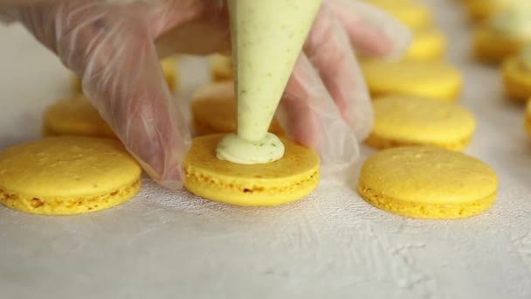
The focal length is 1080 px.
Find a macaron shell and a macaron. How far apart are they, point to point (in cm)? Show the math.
Macaron shell: at (250, 177), depth ≈ 34.4 cm
Macaron: at (428, 184), depth ≈ 35.9 cm
Gap in the image plane ≈ 5.9 cm
Depth gap = 35.9 - 34.4 = 1.5 cm
Straight-line distance = sqrt(gap in the image plane^2 + depth gap^2) = sqrt(5.9^2 + 1.5^2) = 6.1 cm
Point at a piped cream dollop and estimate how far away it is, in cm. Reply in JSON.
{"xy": [250, 149], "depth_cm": 35.4}
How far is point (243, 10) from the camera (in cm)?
32.8
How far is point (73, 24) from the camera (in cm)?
35.9
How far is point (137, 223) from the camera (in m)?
0.34
